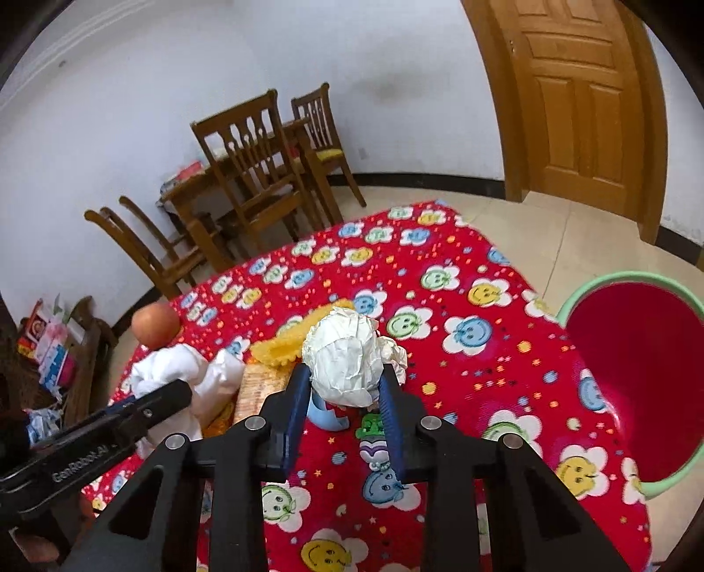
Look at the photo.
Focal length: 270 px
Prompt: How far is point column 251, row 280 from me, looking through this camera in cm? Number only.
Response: 36.8

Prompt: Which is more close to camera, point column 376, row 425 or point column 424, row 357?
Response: point column 376, row 425

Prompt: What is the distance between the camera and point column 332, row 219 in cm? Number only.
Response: 153.7

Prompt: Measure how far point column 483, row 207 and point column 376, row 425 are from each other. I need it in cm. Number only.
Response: 155.6

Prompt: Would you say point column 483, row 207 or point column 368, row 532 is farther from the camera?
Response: point column 483, row 207

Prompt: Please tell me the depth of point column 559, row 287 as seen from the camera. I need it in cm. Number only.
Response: 80.8

